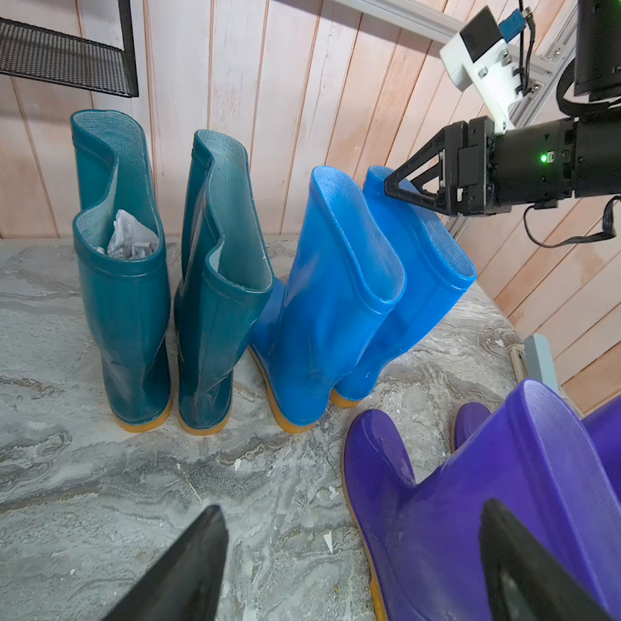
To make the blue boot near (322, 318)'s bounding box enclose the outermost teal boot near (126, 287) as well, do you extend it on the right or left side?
left
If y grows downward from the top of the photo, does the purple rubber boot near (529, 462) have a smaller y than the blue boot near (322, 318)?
no
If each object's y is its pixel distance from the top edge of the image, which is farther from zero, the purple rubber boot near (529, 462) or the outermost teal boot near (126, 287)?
the purple rubber boot
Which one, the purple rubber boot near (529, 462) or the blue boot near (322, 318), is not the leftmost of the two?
the purple rubber boot
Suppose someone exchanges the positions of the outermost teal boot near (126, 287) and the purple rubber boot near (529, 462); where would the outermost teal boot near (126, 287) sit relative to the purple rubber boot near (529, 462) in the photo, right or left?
right
